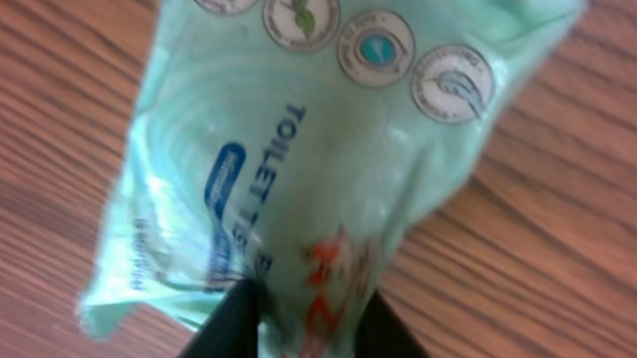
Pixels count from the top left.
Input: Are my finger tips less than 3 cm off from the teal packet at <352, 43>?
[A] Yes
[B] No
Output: [B] No
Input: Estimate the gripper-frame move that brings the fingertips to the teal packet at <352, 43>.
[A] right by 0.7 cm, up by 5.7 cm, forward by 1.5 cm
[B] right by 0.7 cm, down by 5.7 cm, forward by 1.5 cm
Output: [A] right by 0.7 cm, up by 5.7 cm, forward by 1.5 cm
